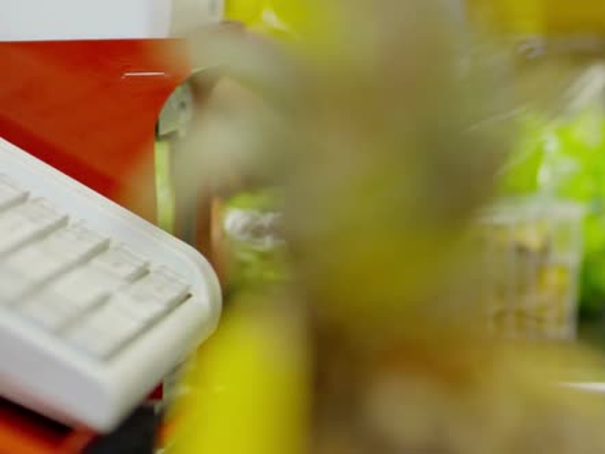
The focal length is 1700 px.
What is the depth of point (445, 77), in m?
0.631
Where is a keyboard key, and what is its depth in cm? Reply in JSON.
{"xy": [104, 332], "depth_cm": 65.0}
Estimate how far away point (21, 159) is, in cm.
71.7
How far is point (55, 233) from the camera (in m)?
0.694
